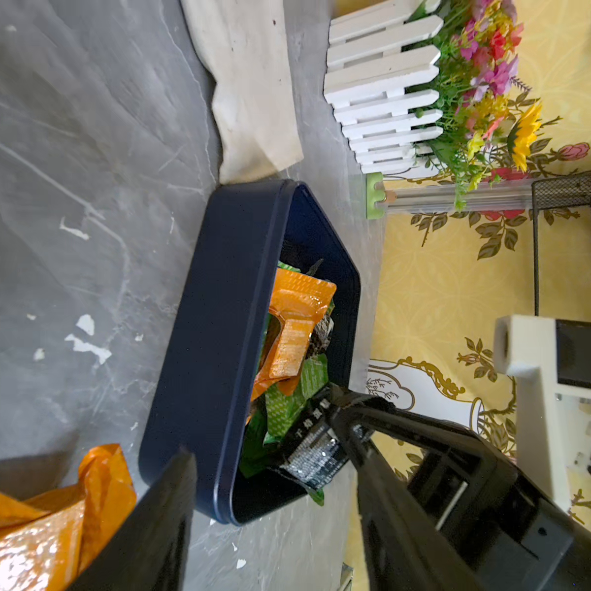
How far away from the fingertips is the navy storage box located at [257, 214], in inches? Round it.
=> 5
